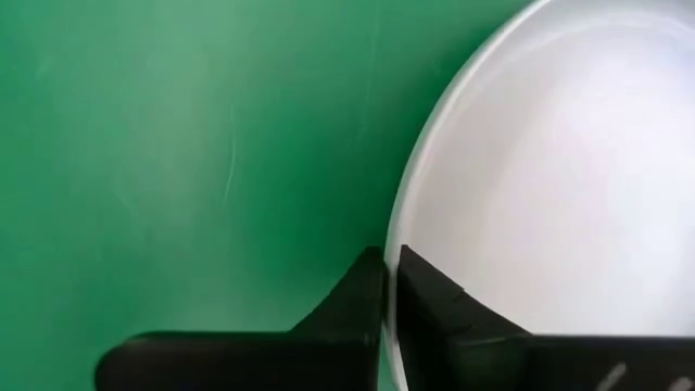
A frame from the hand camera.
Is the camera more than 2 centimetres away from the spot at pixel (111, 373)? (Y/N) Y
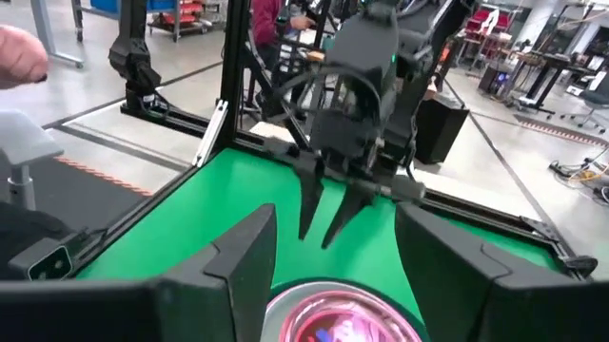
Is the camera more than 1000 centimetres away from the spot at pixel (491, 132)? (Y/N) N
